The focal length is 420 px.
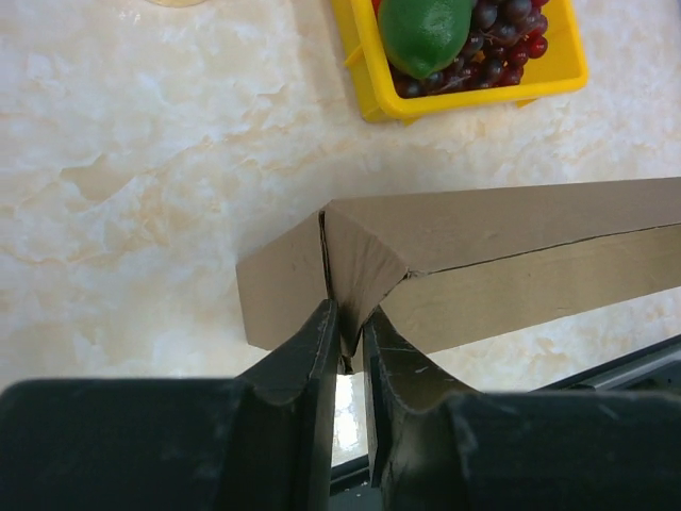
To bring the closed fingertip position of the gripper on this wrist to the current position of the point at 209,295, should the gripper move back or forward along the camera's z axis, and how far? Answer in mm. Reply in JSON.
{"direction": "forward", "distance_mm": 157}

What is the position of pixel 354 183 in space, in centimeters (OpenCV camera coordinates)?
(0.8, -6.3, 36.3)

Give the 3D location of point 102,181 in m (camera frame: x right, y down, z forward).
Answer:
(-0.166, -0.051, 0.282)

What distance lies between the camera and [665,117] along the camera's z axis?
1.893ft

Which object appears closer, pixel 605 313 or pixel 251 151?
pixel 251 151

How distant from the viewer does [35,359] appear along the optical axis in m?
0.259

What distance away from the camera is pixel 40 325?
0.262 meters

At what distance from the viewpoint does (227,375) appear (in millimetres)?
307

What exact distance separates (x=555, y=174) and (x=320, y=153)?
28.9 cm

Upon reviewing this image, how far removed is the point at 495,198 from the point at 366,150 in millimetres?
210

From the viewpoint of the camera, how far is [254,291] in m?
0.263

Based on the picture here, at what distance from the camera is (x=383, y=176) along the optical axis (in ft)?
1.234

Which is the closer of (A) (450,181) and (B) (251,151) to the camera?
(B) (251,151)

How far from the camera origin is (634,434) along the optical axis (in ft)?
0.102

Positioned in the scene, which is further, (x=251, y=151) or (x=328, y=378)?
(x=251, y=151)

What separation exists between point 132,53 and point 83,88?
43 millimetres

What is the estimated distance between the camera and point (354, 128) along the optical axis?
0.367 meters

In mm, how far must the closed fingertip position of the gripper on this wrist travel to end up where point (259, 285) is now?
116

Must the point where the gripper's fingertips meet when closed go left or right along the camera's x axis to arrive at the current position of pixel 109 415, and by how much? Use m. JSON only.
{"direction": "left", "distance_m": 0.020}

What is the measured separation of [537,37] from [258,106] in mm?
270

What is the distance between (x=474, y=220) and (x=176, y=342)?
23.1 cm

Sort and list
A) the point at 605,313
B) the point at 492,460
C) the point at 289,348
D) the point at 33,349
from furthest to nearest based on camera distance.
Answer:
the point at 605,313 → the point at 33,349 → the point at 289,348 → the point at 492,460

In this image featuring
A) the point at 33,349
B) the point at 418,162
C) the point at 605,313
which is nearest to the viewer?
the point at 33,349

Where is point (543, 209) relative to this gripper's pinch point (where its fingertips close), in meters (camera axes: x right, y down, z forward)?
(0.082, -0.039, 0.024)

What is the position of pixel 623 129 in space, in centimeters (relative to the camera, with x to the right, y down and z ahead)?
(36.0, -16.5, 53.4)

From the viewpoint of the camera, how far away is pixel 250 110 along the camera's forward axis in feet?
1.079

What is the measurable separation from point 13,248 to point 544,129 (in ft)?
1.654
